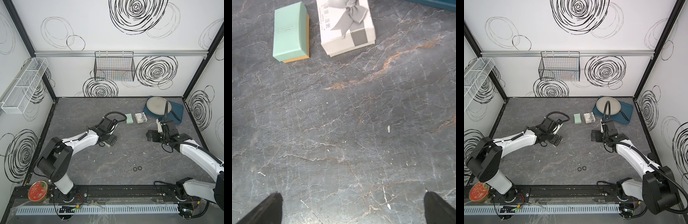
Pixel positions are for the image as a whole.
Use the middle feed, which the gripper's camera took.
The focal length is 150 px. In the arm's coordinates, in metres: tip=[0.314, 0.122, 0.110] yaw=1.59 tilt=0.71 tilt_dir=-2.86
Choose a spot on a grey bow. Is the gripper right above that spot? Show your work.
Grey bow: at (345, 24)
Going straight down, the gripper lands at: (371, 176)
Offset right in the image ≈ -0.026 m
Offset up in the image ≈ 0.182 m
Image right, in the arm's axes = (cos(yaw), sin(yaw)) = (cos(1.59), sin(1.59)) = (-0.019, 1.000)
Image up, in the arm's axes = (-sin(yaw), cos(yaw)) = (-1.000, -0.019)
Move = offset right * image right + offset up * image up = -0.026 * (-0.019, 1.000) + 0.182 * (-1.000, -0.019) = (-0.182, -0.029) m
Target = tip + move = (0.314, 0.122) + (-0.182, -0.029) = (0.132, 0.093) m
Distance to move = sqrt((-0.182)^2 + (-0.029)^2) = 0.184 m
Lined up (within 0.02 m)? 0.184 >= 0.02, so no
